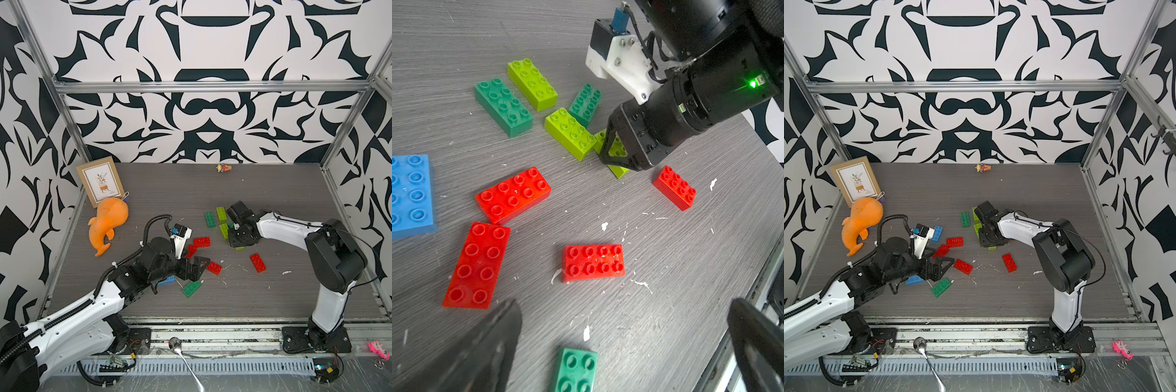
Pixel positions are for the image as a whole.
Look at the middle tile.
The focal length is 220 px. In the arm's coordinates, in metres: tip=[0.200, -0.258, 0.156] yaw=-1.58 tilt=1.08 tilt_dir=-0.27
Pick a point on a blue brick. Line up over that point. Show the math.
Blue brick: pixel (404, 194)
Where the gripper would land: (552, 322)
Gap right in the image ≈ -0.137 m
Gap up in the image ≈ 0.082 m
Image right, in the arm's axes = (cos(yaw), sin(yaw)) = (cos(-1.58), sin(-1.58)) = (-0.009, -1.000)
Image up, in the arm's axes = (-sin(yaw), cos(yaw)) = (1.000, -0.009)
Move = gap right × image right + gap up × image up = -0.137 × (-0.009, -1.000) + 0.082 × (1.000, -0.009) = (0.083, 0.136) m
Target = tip + move = (0.200, -0.258) + (0.083, 0.136) = (0.283, -0.122) m
Distance to move = √(0.083² + 0.136²) = 0.159 m
Lined up to begin with (within 0.02 m)? 0.159 ≥ 0.02, so no
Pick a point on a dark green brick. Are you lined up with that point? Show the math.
Dark green brick: pixel (576, 369)
Where the gripper would land: (552, 322)
Gap right in the image ≈ 0.020 m
Gap up in the image ≈ -0.032 m
Image right, in the arm's axes = (cos(yaw), sin(yaw)) = (cos(-1.58), sin(-1.58)) = (-0.009, -1.000)
Image up, in the arm's axes = (-sin(yaw), cos(yaw)) = (1.000, -0.009)
Move = gap right × image right + gap up × image up = 0.020 × (-0.009, -1.000) + (-0.032) × (1.000, -0.009) = (-0.032, -0.020) m
Target = tip + move = (0.200, -0.258) + (-0.032, -0.020) = (0.168, -0.278) m
Distance to move = √((-0.032)² + (-0.020)²) = 0.038 m
Lined up (within 0.02 m)? 0.038 ≥ 0.02, so no
